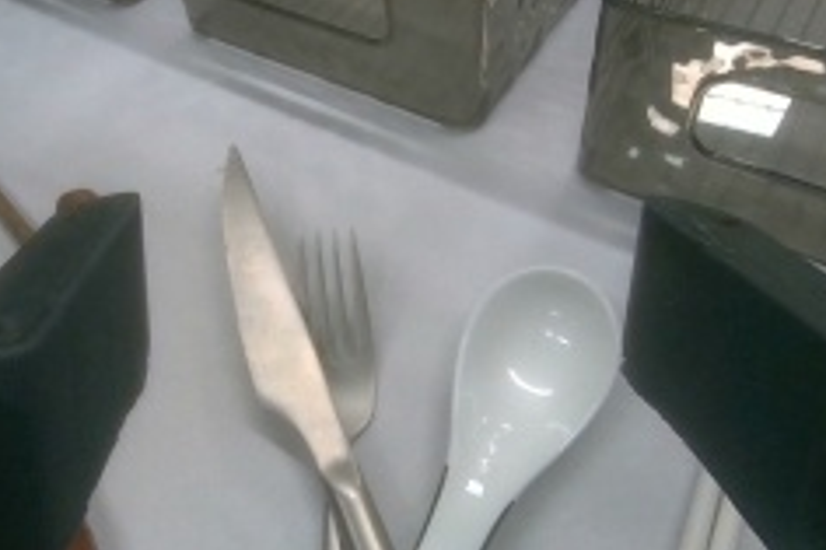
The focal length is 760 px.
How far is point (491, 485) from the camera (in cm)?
19.1
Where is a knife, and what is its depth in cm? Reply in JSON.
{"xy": [285, 366], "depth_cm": 22.1}
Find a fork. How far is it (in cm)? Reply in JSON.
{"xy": [330, 271], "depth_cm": 25.9}
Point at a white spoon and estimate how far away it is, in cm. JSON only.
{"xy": [544, 338], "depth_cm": 21.7}
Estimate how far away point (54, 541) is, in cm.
7.1
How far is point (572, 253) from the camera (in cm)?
25.0
